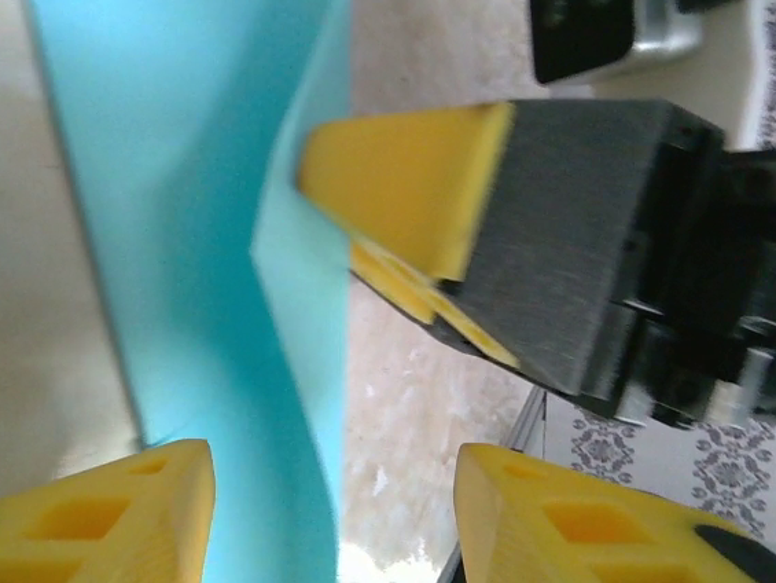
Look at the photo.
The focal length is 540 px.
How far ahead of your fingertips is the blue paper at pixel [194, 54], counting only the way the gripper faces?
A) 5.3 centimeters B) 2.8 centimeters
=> A)
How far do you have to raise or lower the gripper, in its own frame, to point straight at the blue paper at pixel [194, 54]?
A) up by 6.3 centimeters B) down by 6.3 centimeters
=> A)
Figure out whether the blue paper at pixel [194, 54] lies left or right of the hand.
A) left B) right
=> A)
